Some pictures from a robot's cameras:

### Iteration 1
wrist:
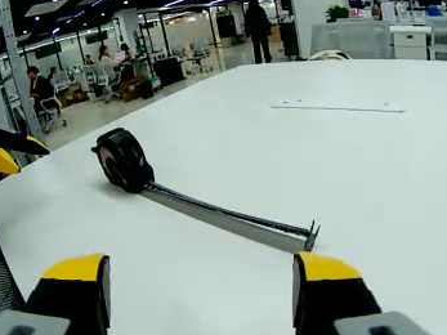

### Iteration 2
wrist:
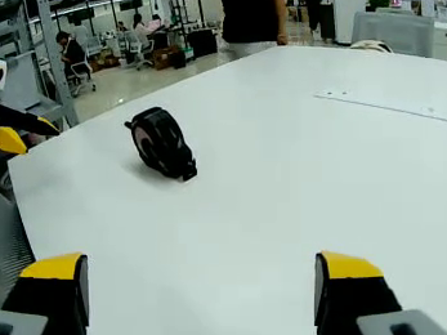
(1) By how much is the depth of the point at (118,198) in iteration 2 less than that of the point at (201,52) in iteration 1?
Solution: 446 cm.
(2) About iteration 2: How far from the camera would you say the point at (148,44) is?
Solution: About 443 cm.
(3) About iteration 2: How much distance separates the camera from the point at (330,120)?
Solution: About 45 cm.
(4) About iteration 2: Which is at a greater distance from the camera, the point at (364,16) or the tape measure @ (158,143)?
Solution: The point at (364,16).
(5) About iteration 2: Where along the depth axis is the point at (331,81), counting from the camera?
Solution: About 63 cm.
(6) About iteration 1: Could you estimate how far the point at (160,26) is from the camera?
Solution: About 494 cm.
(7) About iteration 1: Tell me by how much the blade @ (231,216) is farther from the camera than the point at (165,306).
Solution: About 8 cm.
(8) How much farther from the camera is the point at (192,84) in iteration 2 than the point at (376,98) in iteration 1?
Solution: 24 cm.
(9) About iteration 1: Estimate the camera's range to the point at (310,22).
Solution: About 444 cm.
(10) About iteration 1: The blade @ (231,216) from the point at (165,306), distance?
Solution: About 12 cm.
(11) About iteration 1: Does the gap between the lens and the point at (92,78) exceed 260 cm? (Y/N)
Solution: Y.
